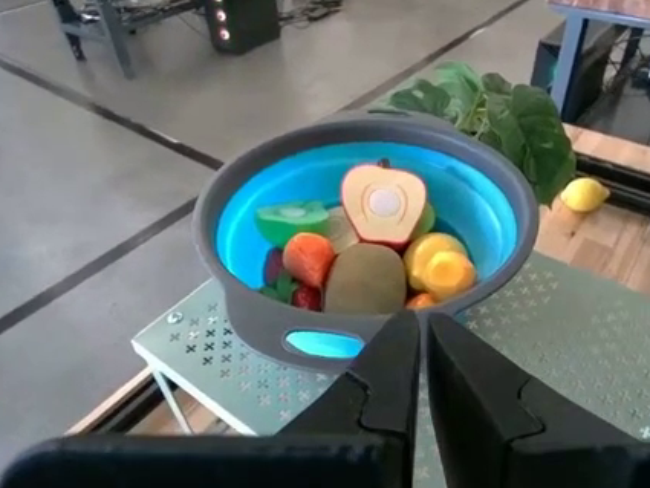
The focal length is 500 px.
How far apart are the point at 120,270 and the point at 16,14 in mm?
3647

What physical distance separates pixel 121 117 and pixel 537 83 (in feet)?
7.27

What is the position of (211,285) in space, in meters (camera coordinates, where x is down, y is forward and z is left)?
(0.029, 0.359, 0.079)

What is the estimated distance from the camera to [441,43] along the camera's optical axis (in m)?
3.52

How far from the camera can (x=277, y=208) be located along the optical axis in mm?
340

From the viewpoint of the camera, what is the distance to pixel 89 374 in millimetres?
1549

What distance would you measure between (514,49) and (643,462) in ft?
12.49

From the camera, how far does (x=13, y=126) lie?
2.88 metres

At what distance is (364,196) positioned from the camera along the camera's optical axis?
322 mm

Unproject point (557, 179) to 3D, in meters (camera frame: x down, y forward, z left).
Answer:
(-0.055, 0.410, -0.200)

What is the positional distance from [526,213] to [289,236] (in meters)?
0.14

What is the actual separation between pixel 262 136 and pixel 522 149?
2.35 m

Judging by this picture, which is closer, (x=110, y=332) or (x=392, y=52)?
(x=110, y=332)

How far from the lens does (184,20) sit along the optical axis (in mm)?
4061

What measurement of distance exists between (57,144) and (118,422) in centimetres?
263.7

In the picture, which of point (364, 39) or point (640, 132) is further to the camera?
point (364, 39)

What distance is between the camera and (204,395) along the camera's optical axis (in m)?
0.29

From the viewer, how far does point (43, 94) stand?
3189mm

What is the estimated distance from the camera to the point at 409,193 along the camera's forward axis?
0.32 meters

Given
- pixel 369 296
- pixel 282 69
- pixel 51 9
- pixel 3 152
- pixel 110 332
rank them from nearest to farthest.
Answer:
pixel 369 296, pixel 110 332, pixel 3 152, pixel 282 69, pixel 51 9

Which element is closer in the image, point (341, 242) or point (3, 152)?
point (341, 242)

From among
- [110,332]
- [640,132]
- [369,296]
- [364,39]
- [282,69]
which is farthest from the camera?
[364,39]

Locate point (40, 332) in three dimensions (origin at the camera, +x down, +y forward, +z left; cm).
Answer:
(29.1, 169.5, 92.1)
